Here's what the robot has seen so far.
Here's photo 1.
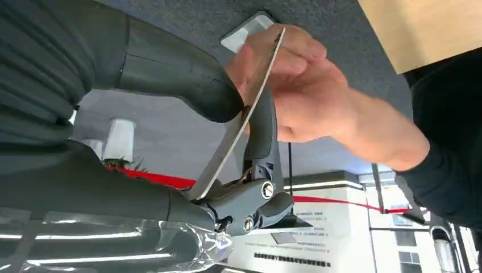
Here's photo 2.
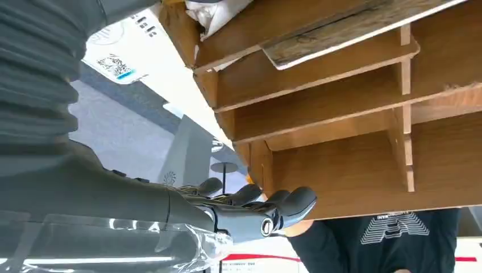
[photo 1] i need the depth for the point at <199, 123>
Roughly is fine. About 2.6 m
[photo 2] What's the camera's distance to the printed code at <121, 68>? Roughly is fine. About 0.2 m
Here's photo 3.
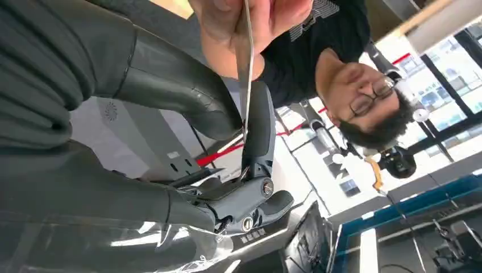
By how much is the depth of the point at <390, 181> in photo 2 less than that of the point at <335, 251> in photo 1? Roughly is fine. 4.4 m
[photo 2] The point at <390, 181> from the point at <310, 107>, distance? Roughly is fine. About 0.1 m
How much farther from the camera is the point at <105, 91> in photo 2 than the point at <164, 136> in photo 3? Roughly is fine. 0.2 m
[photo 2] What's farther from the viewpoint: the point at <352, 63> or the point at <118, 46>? The point at <118, 46>
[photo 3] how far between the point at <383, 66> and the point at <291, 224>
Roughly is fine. About 3.9 m
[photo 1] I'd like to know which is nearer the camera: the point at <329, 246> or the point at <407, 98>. The point at <407, 98>
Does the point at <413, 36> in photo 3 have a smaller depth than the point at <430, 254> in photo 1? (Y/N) Y
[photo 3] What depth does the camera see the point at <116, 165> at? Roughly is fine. About 3.3 m
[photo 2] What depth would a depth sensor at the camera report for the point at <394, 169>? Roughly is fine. About 0.2 m
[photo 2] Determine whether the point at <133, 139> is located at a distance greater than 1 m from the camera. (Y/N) Y
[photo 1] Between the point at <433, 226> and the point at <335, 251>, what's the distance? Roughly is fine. About 3.6 m
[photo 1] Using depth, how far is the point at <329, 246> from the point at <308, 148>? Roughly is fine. About 2.4 m
